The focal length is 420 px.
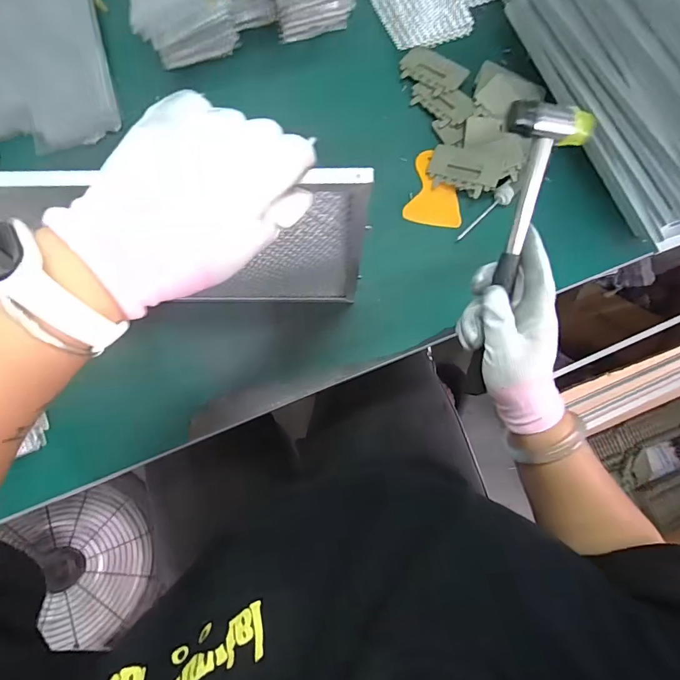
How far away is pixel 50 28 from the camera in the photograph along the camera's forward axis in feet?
1.782

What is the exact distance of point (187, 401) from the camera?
0.546 meters

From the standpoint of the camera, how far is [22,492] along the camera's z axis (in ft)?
1.491

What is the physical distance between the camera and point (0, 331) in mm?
212

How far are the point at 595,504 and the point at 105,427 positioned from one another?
0.525 meters

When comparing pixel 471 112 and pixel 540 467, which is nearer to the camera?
pixel 540 467

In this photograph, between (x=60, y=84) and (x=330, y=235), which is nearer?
(x=330, y=235)

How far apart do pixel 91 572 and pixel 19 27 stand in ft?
3.040

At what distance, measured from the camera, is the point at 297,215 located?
26.2 cm

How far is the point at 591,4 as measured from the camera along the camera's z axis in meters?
0.421

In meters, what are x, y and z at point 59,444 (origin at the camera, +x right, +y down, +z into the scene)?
(-0.316, 0.117, 0.478)

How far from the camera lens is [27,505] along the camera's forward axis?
1.505 feet

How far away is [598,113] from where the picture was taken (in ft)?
1.485

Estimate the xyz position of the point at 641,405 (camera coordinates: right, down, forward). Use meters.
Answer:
(0.596, 0.129, 0.839)

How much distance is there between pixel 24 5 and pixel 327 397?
2.215 ft

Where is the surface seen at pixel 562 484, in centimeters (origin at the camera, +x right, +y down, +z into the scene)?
(20.4, 13.3, 39.0)

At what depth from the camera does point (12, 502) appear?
0.447 m

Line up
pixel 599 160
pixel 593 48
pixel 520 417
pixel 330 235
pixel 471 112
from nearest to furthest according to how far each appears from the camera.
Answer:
pixel 330 235
pixel 520 417
pixel 593 48
pixel 599 160
pixel 471 112

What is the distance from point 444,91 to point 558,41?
13.1 cm

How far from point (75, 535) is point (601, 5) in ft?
3.836

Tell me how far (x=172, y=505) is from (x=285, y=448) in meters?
0.196

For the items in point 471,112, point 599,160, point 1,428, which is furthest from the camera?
point 471,112

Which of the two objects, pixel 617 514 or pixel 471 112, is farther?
pixel 471 112
